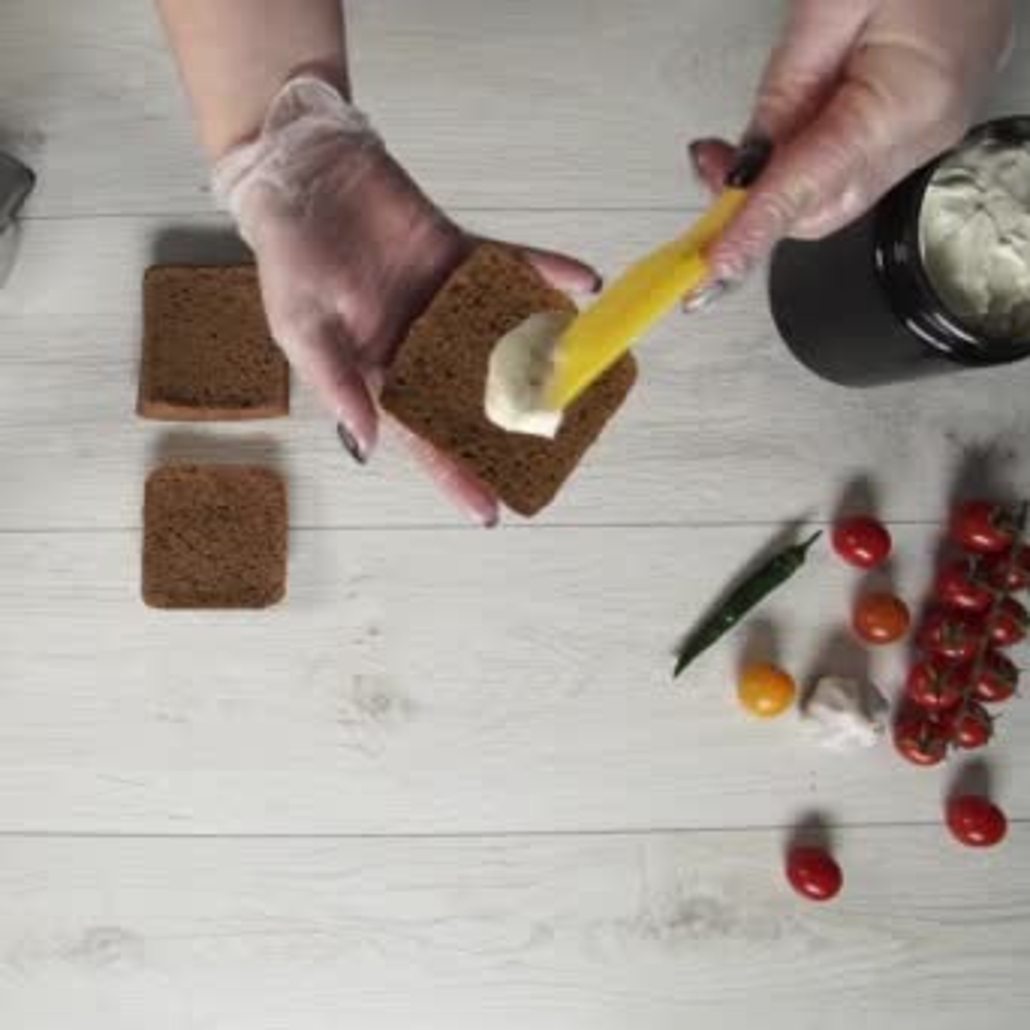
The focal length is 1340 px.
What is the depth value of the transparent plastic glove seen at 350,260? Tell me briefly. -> About 25.4 inches from the camera.
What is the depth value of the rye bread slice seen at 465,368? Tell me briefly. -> About 23.8 inches from the camera.
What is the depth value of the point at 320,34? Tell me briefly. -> About 24.6 inches from the camera.
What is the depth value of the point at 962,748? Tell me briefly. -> About 27.8 inches from the camera.
